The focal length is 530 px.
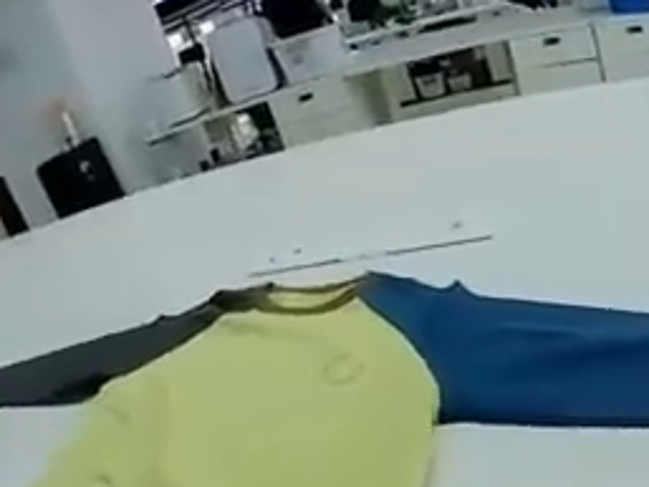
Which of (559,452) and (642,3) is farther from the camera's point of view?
(642,3)

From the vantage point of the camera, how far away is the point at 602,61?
6.579 feet

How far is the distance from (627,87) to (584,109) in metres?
0.166

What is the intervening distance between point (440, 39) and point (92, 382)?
269.9cm

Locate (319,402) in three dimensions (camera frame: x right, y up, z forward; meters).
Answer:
(-0.003, -0.117, 0.382)

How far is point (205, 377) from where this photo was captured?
458 mm

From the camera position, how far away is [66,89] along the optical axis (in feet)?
8.619

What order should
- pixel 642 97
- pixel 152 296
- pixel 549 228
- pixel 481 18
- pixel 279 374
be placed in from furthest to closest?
pixel 481 18 > pixel 642 97 > pixel 152 296 > pixel 549 228 > pixel 279 374

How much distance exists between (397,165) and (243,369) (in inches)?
20.01

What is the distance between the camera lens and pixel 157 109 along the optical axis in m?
2.745

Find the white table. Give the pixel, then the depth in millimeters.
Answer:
(625, 175), 575 millimeters

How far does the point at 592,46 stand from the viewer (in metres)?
1.998

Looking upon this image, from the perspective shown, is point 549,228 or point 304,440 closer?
point 304,440

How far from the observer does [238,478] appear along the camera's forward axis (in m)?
0.330

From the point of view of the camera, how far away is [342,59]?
256.6 cm

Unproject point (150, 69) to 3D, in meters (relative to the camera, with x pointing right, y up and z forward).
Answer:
(-1.065, 1.107, 3.094)

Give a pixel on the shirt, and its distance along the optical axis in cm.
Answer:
[271,440], 35.8 cm

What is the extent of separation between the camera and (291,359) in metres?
0.447

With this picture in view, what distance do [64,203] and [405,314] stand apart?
272.8cm
